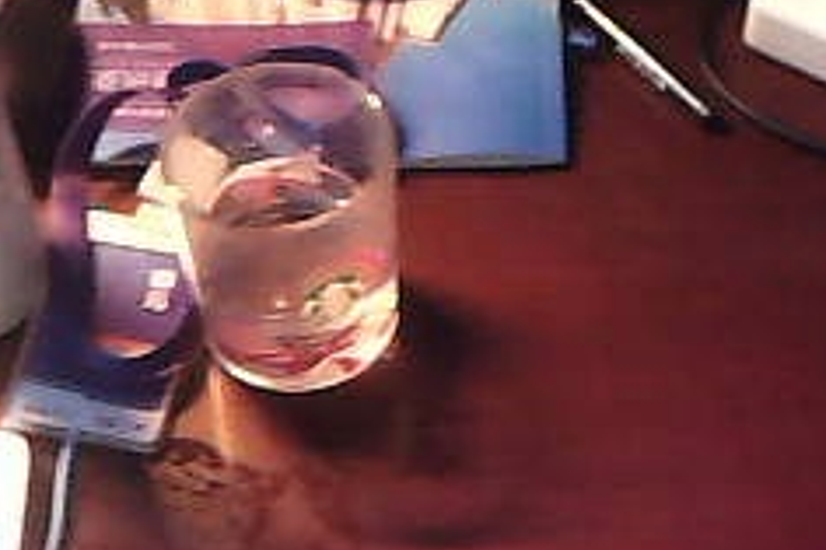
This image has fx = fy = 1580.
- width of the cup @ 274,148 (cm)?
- ~6.9 cm
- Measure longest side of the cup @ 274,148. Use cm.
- ~11.5 cm
